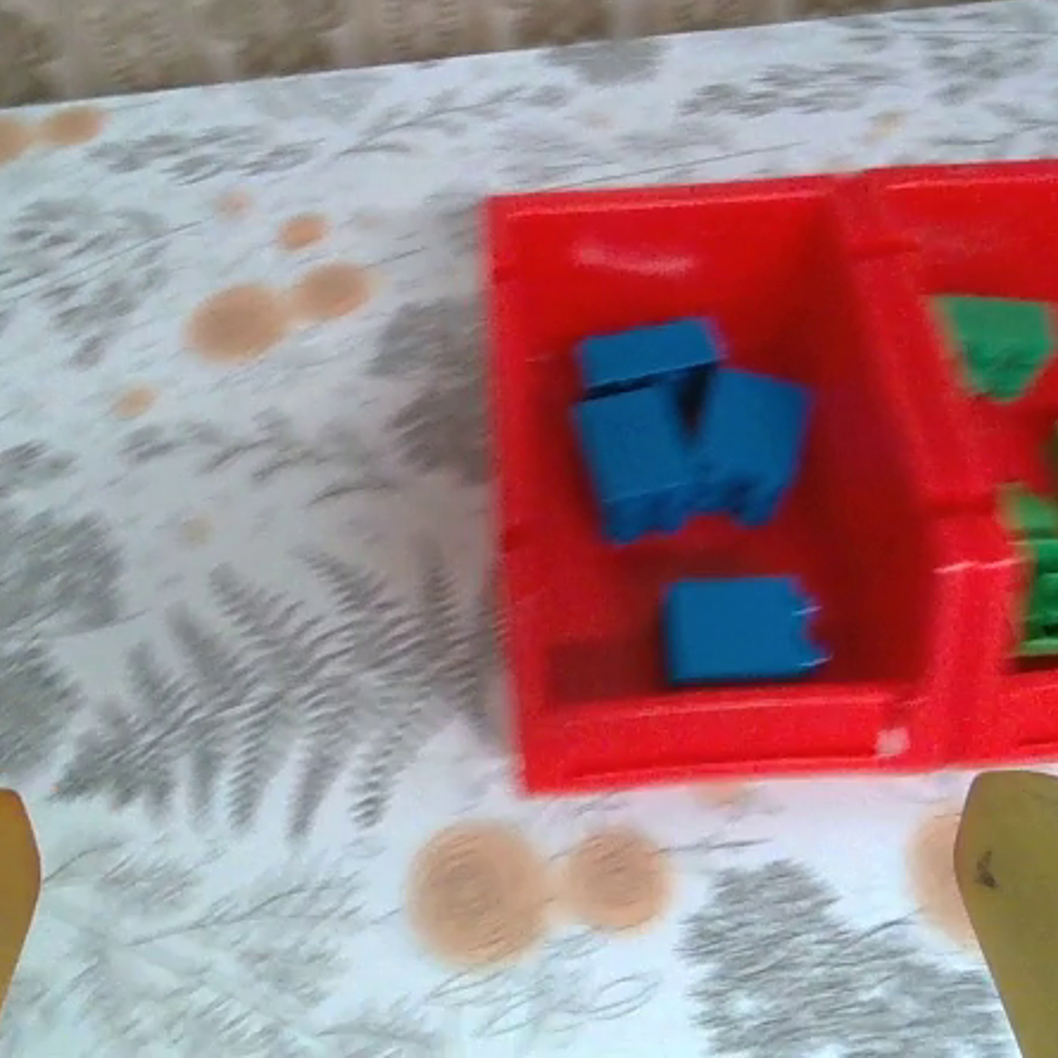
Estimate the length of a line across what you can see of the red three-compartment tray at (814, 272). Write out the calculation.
Actual span ≈ 18.2 cm
Edge pixels: (851, 177), (889, 770)
Span in the image = √((889 - 851)² + (770 - 177)²) = 594 px
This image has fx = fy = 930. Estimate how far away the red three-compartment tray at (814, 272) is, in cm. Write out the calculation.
Depth = focal length × actual span / span in the image = 930 × 18.2 / 594 = 28.5 cm
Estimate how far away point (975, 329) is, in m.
0.319
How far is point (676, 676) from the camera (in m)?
0.269
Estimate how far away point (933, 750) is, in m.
0.252
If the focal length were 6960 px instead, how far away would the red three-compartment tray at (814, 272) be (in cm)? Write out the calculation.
Depth = focal length × actual span / span in the image = 6960 × 18.2 / 594 = 213.3 cm
